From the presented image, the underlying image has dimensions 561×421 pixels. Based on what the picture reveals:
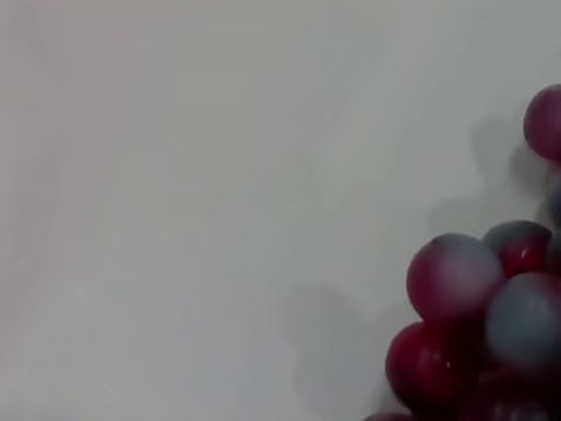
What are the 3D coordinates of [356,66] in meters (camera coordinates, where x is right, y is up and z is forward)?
(0.018, 0.034, 0.232)

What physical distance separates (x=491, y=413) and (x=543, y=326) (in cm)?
1.7

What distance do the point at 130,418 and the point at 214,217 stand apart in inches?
1.85

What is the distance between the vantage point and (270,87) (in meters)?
0.231

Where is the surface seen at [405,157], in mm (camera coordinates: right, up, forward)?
(28, 12, 223)

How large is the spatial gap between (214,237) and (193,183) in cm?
1.4

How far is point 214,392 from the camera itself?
0.682ft

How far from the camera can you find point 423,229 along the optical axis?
0.709ft

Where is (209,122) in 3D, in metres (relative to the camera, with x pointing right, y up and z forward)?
(-0.016, 0.020, 0.229)

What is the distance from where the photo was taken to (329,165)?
8.77 inches

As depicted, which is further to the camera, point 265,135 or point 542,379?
point 265,135

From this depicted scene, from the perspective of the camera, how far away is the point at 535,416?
0.527 ft

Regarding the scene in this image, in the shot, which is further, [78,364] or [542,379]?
[78,364]

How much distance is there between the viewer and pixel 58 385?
21.0 cm

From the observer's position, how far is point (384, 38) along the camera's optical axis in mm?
235

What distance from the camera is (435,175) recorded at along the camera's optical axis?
220 millimetres

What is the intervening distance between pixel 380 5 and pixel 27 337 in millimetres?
112

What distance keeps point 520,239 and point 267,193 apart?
61 mm

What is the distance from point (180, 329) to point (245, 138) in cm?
4.6

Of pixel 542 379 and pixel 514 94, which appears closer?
pixel 542 379

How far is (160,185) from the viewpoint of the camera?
0.225 meters
